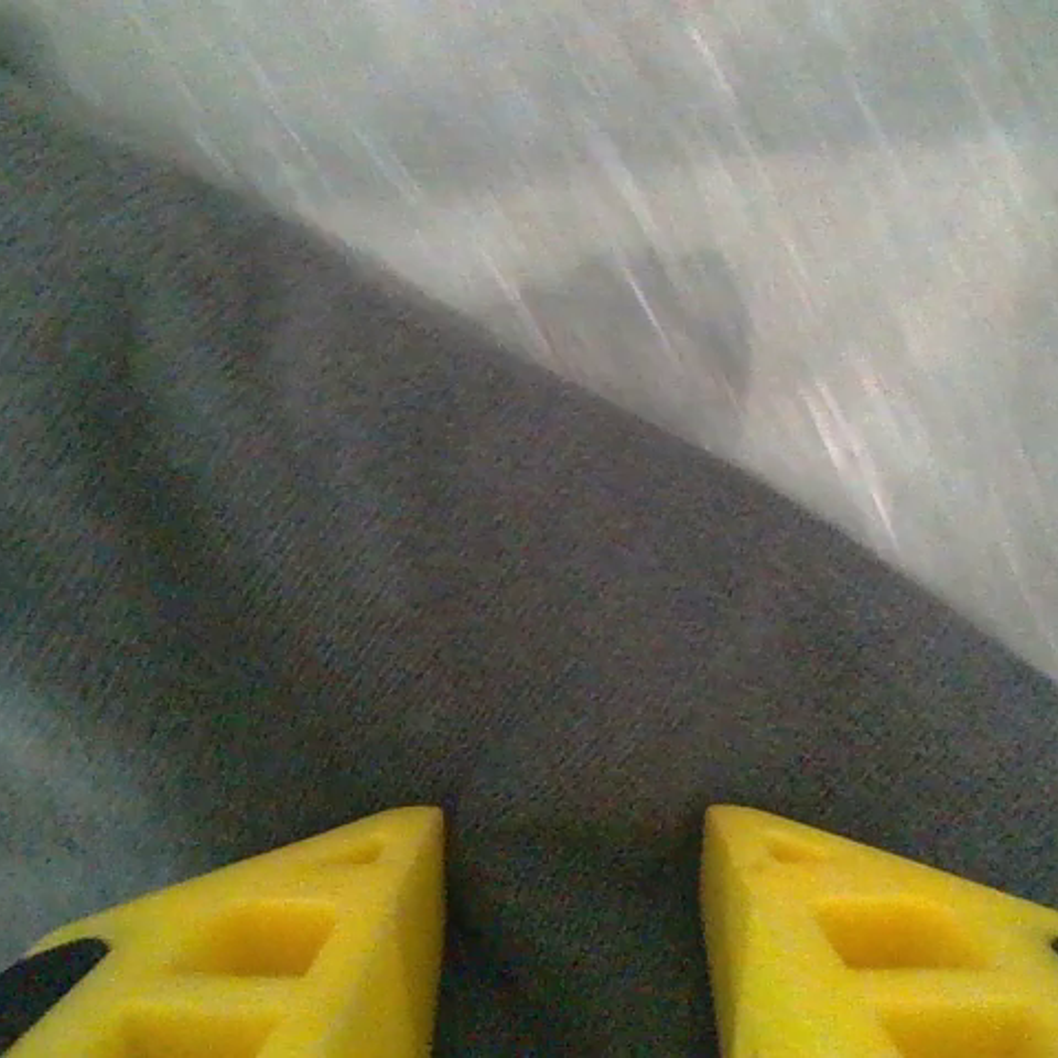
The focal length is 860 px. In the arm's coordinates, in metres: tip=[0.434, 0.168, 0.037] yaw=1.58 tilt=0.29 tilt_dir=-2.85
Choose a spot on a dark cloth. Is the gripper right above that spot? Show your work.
Dark cloth: pixel (243, 560)
Going straight down, the gripper lands at: (578, 836)
Gap right in the picture: about -0.038 m
Gap up in the picture: about 0.030 m
Picture right, in the arm's axes = (cos(yaw), sin(yaw)) = (cos(1.58), sin(1.58)) = (-0.009, 1.000)
Picture up, in the arm's axes = (-sin(yaw), cos(yaw)) = (-1.000, -0.009)
Move = gap right * picture right + gap up * picture up = -0.038 * (-0.009, 1.000) + 0.030 * (-1.000, -0.009) = (-0.030, -0.038) m
Goal = tip + move = (0.434, 0.168) + (-0.030, -0.038) = (0.404, 0.130) m
Distance to move = sqrt((-0.030)^2 + (-0.038)^2) = 0.048 m
Lined up (within 0.02 m)? 0.048 >= 0.02, so no
